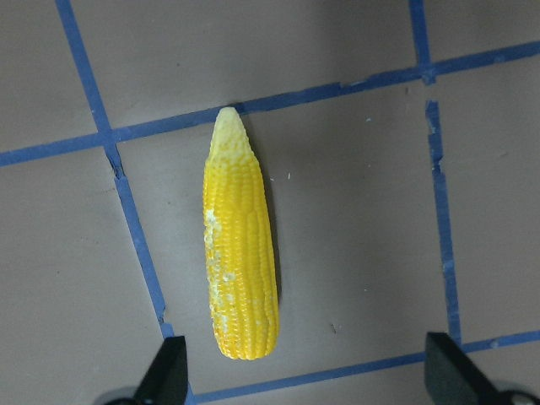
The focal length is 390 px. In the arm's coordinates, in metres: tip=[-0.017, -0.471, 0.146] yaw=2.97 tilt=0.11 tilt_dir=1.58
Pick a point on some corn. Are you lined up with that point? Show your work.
Corn: pixel (240, 272)
Going straight down, the gripper lands at: (285, 233)
Error right in the image: about -0.032 m
Error up in the image: about -0.012 m
Image right, in the arm's axes = (cos(yaw), sin(yaw)) = (cos(2.97), sin(2.97)) = (-0.985, 0.171)
Image up, in the arm's axes = (-sin(yaw), cos(yaw)) = (-0.171, -0.985)
Move = error right * image right + error up * image up = -0.032 * (-0.985, 0.171) + (-0.012) * (-0.171, -0.985) = (0.034, 0.006) m
New position = tip + move = (-0.017, -0.471) + (0.034, 0.006) = (0.017, -0.465) m
Distance to move = sqrt(0.034^2 + 0.006^2) = 0.035 m
Lined up (within 0.02 m)? 0.035 >= 0.02, so no
